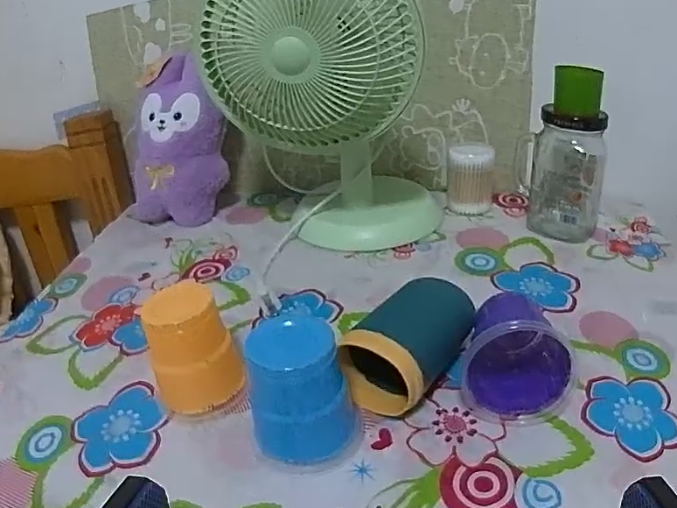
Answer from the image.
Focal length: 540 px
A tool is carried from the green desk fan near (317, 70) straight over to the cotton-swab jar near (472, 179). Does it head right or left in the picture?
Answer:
right
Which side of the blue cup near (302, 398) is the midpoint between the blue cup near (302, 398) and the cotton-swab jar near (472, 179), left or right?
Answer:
right
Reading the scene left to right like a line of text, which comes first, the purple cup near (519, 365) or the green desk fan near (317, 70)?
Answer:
the green desk fan
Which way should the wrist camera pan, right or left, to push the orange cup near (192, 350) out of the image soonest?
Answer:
right
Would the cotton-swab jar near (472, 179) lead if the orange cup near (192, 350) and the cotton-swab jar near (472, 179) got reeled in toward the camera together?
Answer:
no
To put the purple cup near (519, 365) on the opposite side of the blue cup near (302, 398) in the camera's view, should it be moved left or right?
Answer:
left
